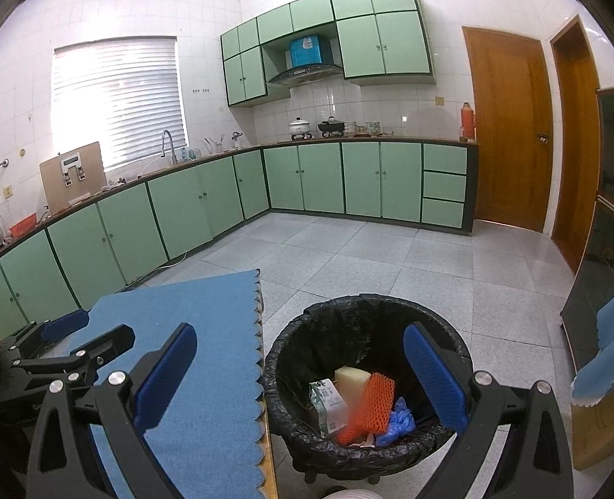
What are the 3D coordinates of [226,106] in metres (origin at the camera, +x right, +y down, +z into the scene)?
(-0.922, -1.661, 2.481)

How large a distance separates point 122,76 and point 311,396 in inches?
104.73

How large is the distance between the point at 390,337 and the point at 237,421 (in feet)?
1.081

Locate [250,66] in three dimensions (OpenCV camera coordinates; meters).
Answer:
(-0.582, -1.948, 2.120)

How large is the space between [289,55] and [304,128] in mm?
987

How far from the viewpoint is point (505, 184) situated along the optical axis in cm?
173.0

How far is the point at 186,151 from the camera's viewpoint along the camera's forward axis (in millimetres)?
2191

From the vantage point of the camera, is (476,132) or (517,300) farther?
(476,132)

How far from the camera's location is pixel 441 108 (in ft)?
5.861

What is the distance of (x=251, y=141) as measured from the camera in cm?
289.5

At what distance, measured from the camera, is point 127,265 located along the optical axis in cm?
148.6

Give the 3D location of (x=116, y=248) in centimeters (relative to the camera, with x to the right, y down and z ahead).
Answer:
(-132.0, -1.8, 140.0)

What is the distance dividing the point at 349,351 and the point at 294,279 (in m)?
1.021

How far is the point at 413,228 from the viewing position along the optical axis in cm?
197.3

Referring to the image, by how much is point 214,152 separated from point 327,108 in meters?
1.295

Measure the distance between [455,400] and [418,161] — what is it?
6.498 feet

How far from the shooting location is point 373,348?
0.497 metres

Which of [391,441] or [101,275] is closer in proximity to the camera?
[391,441]

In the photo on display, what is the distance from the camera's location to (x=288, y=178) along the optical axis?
245.0 centimetres

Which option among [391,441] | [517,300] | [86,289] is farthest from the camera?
[86,289]

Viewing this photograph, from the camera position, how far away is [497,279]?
3.983ft

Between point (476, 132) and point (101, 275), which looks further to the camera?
point (476, 132)

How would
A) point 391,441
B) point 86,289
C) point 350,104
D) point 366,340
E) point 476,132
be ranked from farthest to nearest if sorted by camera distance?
1. point 350,104
2. point 476,132
3. point 86,289
4. point 366,340
5. point 391,441
